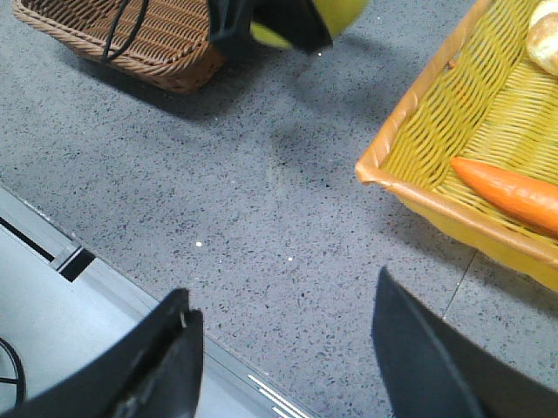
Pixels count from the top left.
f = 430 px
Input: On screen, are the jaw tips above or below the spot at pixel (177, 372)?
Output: above
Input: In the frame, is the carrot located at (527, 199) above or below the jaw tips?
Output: above
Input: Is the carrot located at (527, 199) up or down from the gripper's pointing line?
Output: down
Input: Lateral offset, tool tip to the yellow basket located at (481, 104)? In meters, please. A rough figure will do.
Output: right by 0.16
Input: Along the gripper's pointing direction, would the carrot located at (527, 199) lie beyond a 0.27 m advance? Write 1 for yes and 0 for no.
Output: 0
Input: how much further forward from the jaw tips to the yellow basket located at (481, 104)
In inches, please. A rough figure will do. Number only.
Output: 10
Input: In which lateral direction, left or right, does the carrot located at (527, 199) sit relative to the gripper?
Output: right
